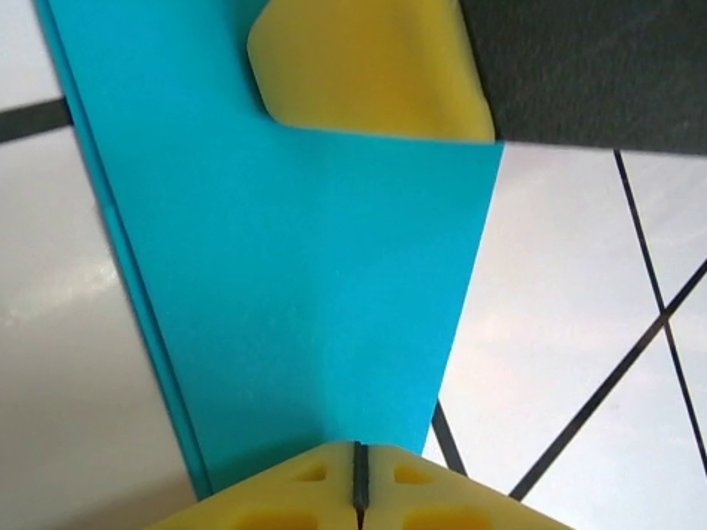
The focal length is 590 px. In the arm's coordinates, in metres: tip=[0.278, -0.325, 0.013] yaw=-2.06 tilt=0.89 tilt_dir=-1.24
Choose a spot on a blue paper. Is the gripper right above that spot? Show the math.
Blue paper: at (297, 262)
Going straight down, the gripper lands at: (336, 469)
Offset right in the picture ≈ -0.009 m
Offset up in the picture ≈ 0.034 m
Picture right, in the arm's axes = (cos(yaw), sin(yaw)) = (cos(-2.06), sin(-2.06)) = (-0.470, -0.883)
Picture up, in the arm's axes = (-sin(yaw), cos(yaw)) = (0.883, -0.470)
Move = offset right · picture right + offset up · picture up = -0.009 · (-0.470, -0.883) + 0.034 · (0.883, -0.470) = (0.034, -0.008) m
Target = tip + move = (0.278, -0.325) + (0.034, -0.008) = (0.312, -0.333) m
Distance to move = √(0.034² + (-0.008)²) = 0.035 m
Lined up (within 0.02 m)? 0.035 ≥ 0.02, so no
